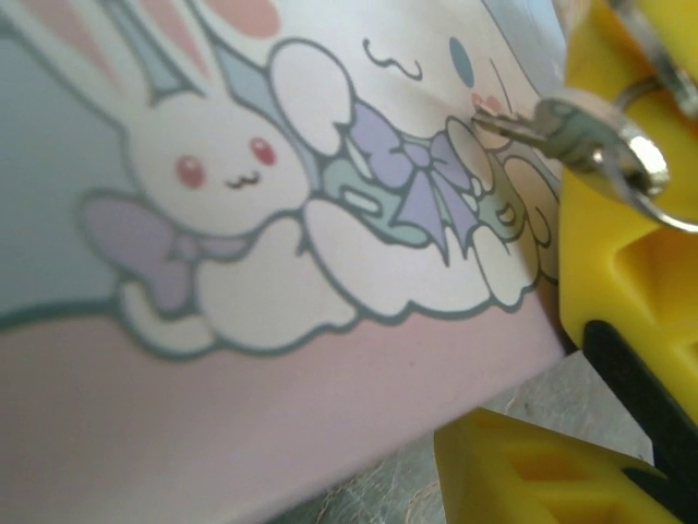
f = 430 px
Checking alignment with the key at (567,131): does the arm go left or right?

Right

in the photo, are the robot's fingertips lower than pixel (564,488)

No

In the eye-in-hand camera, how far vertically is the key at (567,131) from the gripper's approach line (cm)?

Up: 6.5 centimetres

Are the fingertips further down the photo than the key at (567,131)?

Yes

